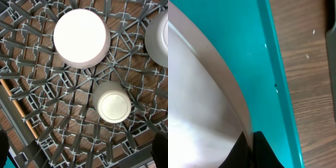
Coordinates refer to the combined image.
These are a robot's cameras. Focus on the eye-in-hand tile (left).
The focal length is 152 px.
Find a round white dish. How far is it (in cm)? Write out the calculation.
Pixel: (81, 38)
Opposite edges: (65, 13), (97, 63)
Span in the image = √((97 − 65)² + (63 − 13)²) = 59 px
True span ≈ 10.9 cm
Distance = focal length × true span / span in the image = 152 × 10.9 / 59 = 28.1 cm
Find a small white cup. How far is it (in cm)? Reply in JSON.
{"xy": [111, 105], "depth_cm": 25.4}
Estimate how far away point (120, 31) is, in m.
0.33
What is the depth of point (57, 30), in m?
0.28
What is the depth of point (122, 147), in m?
0.36
